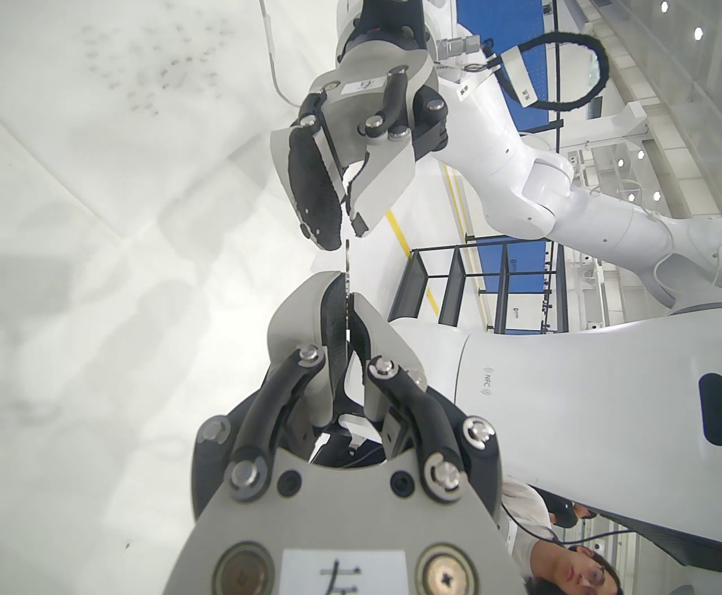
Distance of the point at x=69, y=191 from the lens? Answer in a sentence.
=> The camera depth at the point at x=69, y=191 is 15.7 cm.
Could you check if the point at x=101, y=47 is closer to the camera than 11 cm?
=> no
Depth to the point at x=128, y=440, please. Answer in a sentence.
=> From where the picture was taken, the point at x=128, y=440 is about 19.2 cm away.
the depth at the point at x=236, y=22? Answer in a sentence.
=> The distance from the camera to the point at x=236, y=22 comes out to 24.3 cm.
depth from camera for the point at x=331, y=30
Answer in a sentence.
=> In camera coordinates, the point at x=331, y=30 has a depth of 37.4 cm.
